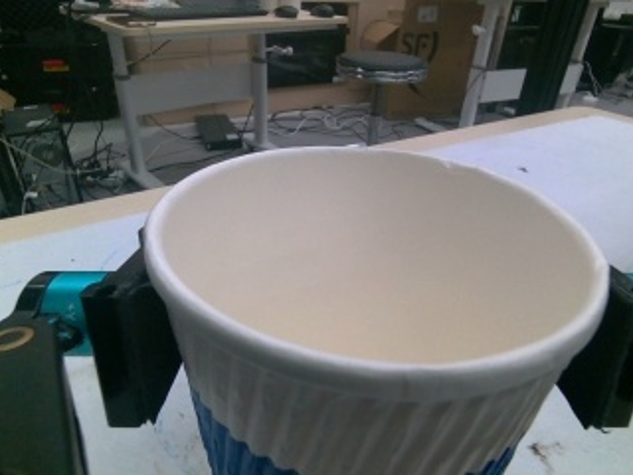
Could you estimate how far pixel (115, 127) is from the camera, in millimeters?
~2388mm
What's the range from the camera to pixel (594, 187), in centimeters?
~36.1cm
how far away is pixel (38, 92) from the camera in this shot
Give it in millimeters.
~2325mm
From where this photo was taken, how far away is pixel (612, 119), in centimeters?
~54.5cm
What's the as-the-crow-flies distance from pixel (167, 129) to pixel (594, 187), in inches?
~90.1in
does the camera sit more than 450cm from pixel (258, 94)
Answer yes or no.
no
